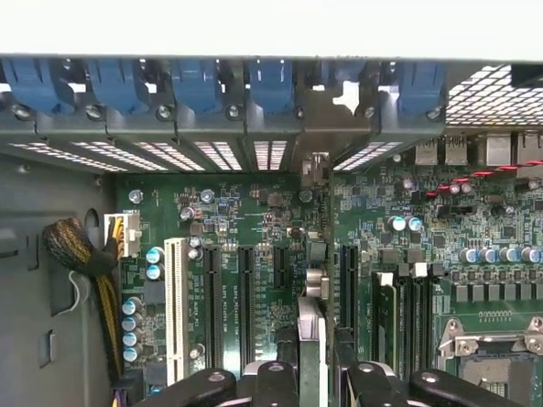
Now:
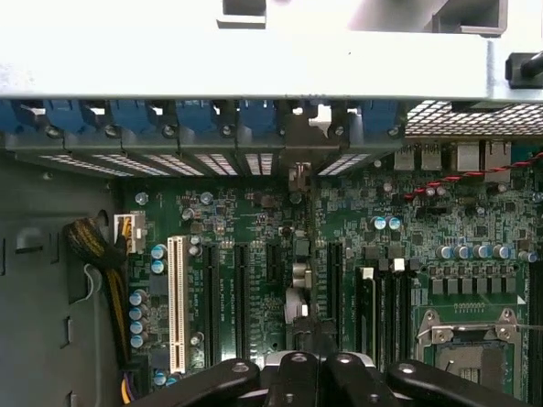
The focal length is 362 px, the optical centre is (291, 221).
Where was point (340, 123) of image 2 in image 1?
[369, 104]
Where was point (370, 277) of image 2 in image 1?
[389, 283]
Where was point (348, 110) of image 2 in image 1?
[379, 88]
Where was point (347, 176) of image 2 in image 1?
[362, 172]
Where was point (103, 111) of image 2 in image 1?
[83, 87]
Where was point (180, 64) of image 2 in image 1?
[177, 12]
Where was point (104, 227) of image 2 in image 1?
[94, 229]
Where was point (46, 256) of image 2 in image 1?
[22, 262]
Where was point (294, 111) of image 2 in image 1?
[315, 88]
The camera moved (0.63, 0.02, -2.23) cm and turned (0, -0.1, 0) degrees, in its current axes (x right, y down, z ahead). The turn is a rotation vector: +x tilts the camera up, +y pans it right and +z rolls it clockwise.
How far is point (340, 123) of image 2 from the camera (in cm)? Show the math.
In image 1: (369, 104)
Lens distortion: small
Without the rotation = (369, 104) rotated by (0, 0.1, 0) degrees = (370, 104)
Disparity in x = 370 - 340 = 30 px
Pixels from centre = 370 - 291 = 79 px
Depth = (focal length * move right - pixels from centre * move ahead) / disparity = (362 * 0.63 - 79 * (-2.23)) / 30 = (228.06 - (-176.17)) / 30 = 404.23 / 30 = 13.5 cm
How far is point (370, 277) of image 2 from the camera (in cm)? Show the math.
In image 1: (389, 283)
Lens distortion: small
Without the rotation = (389, 283) rotated by (0, 0.1, 0) degrees = (390, 283)
Disparity in x = 390 - 370 = 20 px
Pixels from centre = 390 - 291 = 99 px
Depth = (focal length * move right - pixels from centre * move ahead) / disparity = (362 * 0.63 - 99 * (-2.23)) / 20 = (228.06 - (-220.77)) / 20 = 448.83 / 20 = 22.4 cm
